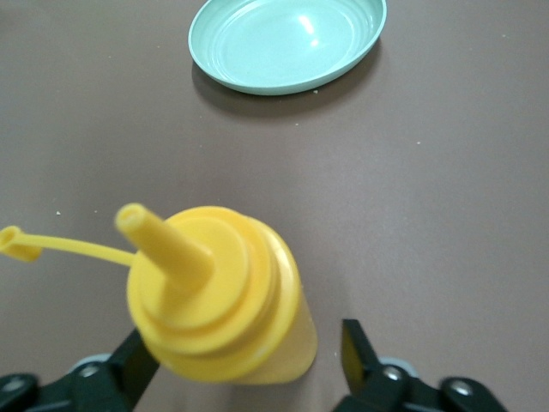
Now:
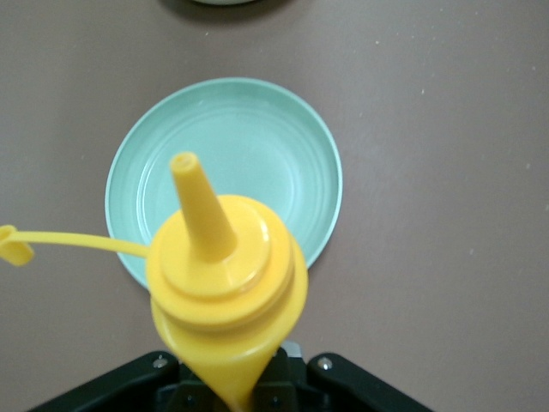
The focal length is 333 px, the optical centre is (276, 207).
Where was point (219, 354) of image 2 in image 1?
moved
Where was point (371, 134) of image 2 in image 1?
out of view
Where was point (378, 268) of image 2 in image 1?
[428, 58]
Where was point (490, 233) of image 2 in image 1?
[517, 21]
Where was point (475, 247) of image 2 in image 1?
[508, 31]
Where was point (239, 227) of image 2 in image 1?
moved
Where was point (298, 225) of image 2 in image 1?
[352, 41]
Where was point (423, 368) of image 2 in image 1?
[491, 110]
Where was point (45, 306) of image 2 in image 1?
[134, 140]
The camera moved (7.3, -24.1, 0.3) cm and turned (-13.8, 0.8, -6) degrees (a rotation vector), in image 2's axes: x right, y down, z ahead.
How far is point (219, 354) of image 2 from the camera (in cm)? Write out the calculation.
Same point in image 1: it moved, so can't triangulate
Depth ≈ 9.2 cm
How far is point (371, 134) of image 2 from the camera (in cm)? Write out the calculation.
Same point in image 1: out of view, so can't triangulate
Depth ≈ 29.7 cm
